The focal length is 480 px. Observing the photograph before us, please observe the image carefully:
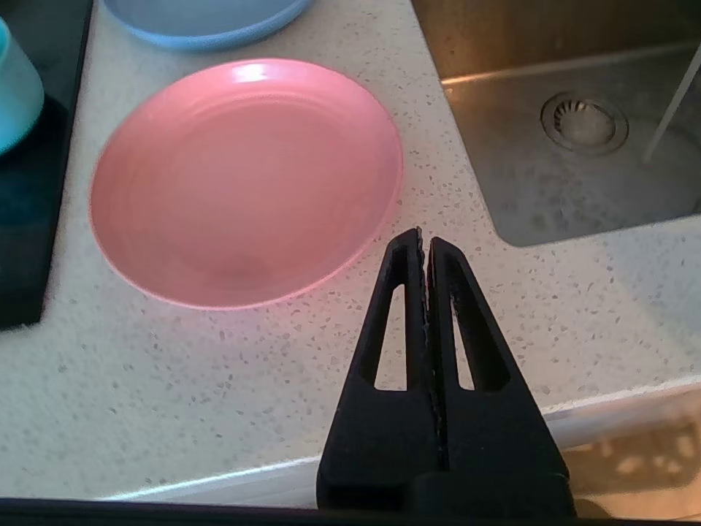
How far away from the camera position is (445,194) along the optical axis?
13.04 inches

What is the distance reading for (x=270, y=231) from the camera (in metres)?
0.326

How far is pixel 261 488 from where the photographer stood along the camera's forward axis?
0.892ft

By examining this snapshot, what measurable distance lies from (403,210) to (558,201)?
1.060 feet

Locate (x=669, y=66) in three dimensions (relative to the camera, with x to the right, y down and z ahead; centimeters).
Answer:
(45.3, -27.9, 65.0)

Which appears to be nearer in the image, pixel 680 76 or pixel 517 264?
pixel 517 264

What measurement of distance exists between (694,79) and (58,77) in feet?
2.512

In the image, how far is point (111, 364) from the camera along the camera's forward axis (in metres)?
0.288

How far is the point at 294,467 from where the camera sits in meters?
0.257

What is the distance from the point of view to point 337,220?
31.4cm

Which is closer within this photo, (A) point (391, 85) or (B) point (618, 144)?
(A) point (391, 85)

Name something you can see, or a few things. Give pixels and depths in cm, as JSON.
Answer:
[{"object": "pink plate", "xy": [244, 178], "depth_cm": 35.1}]

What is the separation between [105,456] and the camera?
0.856ft

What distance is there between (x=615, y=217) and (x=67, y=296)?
0.559 meters

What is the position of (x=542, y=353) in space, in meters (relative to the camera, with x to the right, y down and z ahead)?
(0.112, 0.053, 0.271)

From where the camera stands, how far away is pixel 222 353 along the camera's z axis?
0.287m

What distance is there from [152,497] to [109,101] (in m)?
0.304
